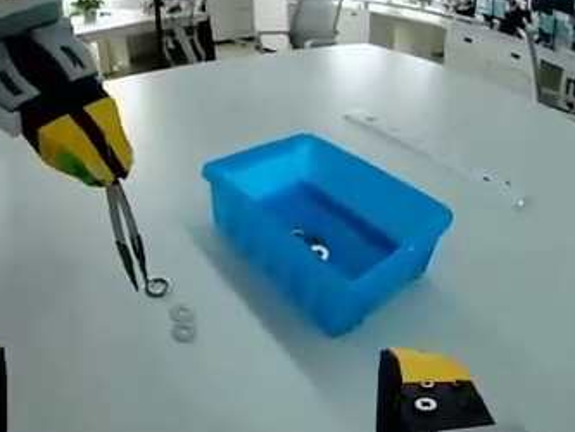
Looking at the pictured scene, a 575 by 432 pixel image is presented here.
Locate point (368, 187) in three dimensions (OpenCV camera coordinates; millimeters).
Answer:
(70, -23, 307)

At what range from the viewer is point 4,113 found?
0.482 ft

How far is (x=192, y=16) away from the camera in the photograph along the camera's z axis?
2024 millimetres

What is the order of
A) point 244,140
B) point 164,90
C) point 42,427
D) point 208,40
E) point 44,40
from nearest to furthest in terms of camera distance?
1. point 42,427
2. point 44,40
3. point 244,140
4. point 164,90
5. point 208,40

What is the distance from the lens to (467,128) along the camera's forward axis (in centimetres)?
53.8

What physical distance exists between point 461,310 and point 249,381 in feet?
0.53

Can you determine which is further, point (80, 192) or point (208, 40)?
point (208, 40)

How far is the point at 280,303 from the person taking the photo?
245mm

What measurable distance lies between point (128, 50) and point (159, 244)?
278.0cm

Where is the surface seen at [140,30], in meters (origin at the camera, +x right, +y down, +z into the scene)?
(-0.853, -1.148, 1.898)

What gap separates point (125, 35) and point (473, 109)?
6.728 feet

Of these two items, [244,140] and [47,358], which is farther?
[244,140]

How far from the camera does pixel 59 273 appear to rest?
240 millimetres

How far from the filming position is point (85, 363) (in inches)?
7.24

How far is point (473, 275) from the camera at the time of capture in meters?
0.27

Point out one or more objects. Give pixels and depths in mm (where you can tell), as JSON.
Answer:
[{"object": "washers", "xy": [180, 324], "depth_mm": 220}, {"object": "tweezers", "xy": [128, 242]}, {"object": "container", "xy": [323, 287], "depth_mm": 210}]

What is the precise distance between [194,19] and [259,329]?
7.580ft

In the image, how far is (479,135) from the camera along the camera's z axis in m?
0.52
